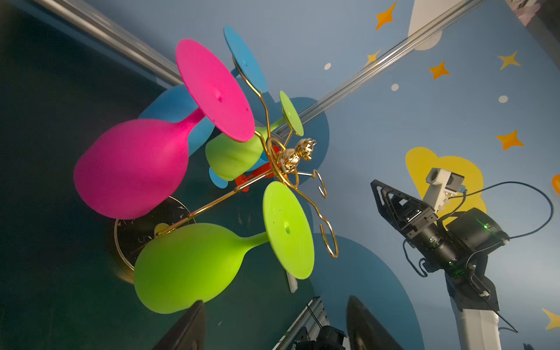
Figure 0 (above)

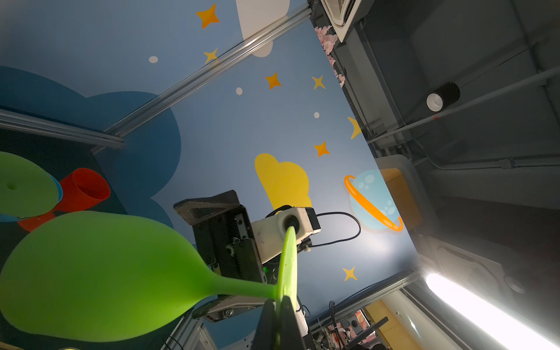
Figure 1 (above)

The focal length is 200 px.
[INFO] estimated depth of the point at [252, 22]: 632 mm
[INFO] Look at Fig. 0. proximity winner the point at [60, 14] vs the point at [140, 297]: the point at [140, 297]
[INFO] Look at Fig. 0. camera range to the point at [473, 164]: 636 mm
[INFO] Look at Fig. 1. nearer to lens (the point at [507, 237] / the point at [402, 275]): the point at [402, 275]
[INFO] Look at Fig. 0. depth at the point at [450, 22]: 672 mm
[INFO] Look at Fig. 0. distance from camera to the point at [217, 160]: 338 mm
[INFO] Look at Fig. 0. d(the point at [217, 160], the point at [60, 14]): 331 mm
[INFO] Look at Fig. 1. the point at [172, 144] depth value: 765 mm
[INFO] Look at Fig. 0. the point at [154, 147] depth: 169 mm
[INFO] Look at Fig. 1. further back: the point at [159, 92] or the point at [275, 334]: the point at [159, 92]
